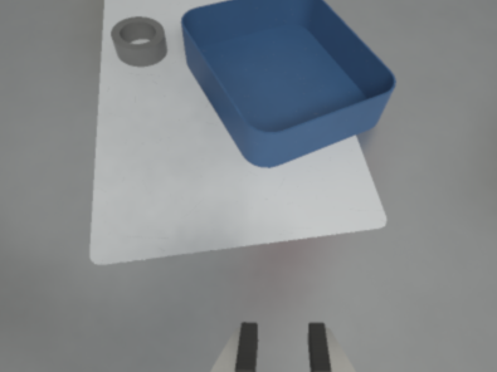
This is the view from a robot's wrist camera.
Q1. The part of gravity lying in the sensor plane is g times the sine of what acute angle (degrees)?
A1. 33 degrees

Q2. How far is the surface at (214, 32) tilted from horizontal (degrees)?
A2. 90 degrees

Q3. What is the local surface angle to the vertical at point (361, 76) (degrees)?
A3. 0 degrees

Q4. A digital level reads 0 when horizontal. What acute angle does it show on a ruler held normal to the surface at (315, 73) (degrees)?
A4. 90 degrees

